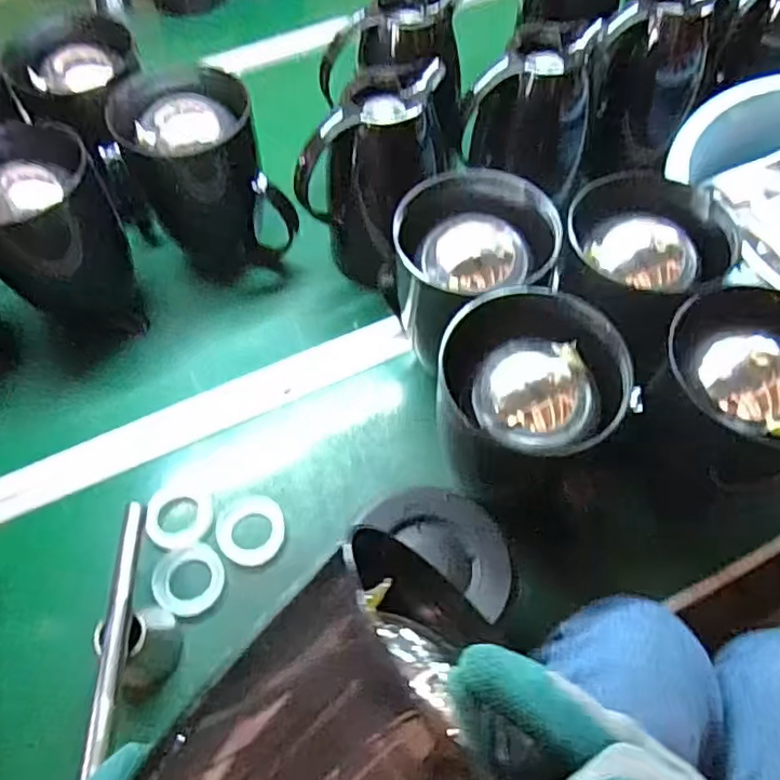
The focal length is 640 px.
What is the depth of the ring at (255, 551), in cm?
56.4
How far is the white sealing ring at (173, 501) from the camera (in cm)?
57.0
